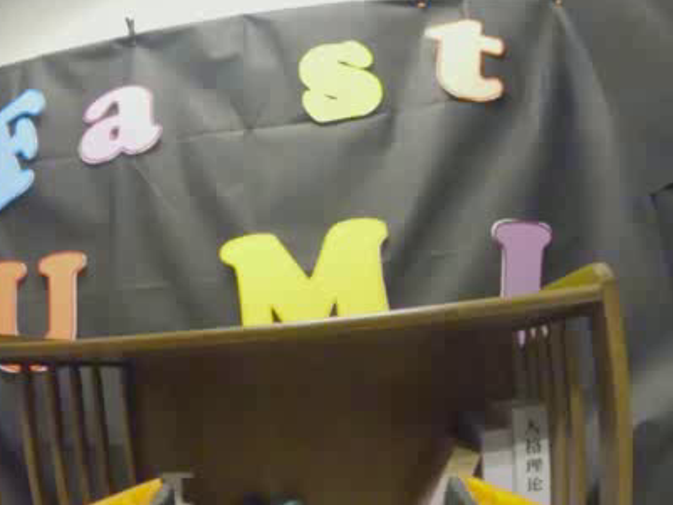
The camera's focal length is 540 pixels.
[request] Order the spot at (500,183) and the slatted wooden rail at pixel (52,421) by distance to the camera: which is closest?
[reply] the slatted wooden rail at pixel (52,421)
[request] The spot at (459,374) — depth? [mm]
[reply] 670 mm
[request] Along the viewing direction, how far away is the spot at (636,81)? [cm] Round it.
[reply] 98 cm
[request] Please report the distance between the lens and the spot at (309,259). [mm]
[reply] 1100 mm
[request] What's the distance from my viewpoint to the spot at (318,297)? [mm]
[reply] 1072 mm
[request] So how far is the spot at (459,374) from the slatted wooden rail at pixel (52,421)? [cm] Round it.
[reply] 51 cm
